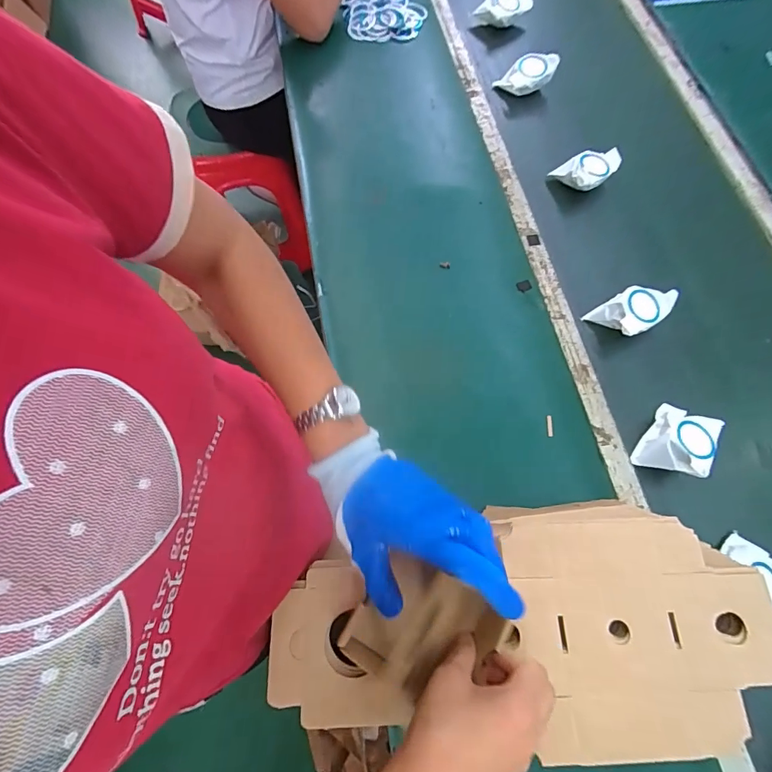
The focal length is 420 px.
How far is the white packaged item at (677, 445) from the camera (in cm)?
57.3
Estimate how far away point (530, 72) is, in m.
0.80
